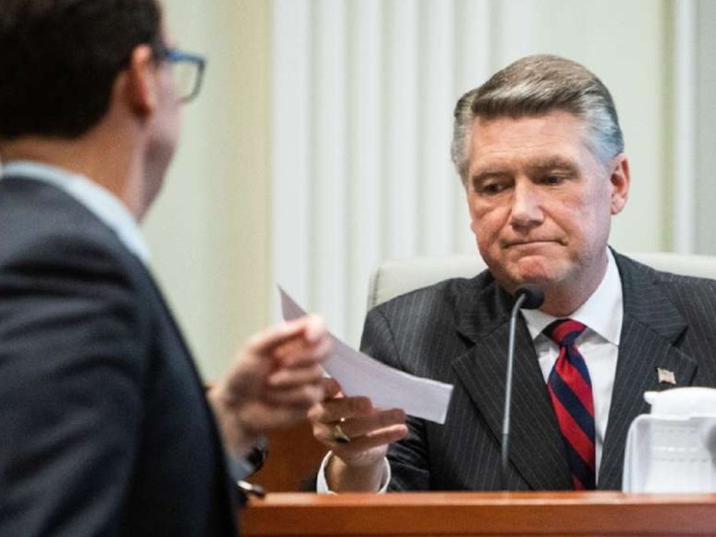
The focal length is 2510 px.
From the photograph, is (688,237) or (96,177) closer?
(96,177)

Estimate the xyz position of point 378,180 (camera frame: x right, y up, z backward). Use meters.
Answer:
(0.05, 0.22, -6.33)

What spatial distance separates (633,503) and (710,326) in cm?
159

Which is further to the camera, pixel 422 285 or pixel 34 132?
pixel 422 285

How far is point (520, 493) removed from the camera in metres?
3.33

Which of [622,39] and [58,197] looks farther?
[622,39]

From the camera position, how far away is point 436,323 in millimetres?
4855

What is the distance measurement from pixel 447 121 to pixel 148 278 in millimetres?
4067

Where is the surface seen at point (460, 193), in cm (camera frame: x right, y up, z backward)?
(26, 19, -632)

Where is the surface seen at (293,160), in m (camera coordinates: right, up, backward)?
(-0.16, 0.27, -6.34)

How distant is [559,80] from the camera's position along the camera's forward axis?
4.75 meters

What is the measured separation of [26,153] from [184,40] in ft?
13.8

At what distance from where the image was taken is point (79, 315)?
2.06m

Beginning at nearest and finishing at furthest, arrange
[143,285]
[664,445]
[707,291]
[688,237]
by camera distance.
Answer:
[143,285], [664,445], [707,291], [688,237]

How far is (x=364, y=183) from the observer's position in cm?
633

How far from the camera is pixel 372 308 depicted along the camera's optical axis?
16.5 ft

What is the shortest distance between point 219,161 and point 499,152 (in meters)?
1.90

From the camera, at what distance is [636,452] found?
12.1 feet

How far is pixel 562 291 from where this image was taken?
466 cm

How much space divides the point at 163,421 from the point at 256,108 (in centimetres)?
434

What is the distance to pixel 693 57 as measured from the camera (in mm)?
6411

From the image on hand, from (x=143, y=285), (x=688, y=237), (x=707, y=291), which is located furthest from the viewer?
(x=688, y=237)

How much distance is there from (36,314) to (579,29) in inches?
182
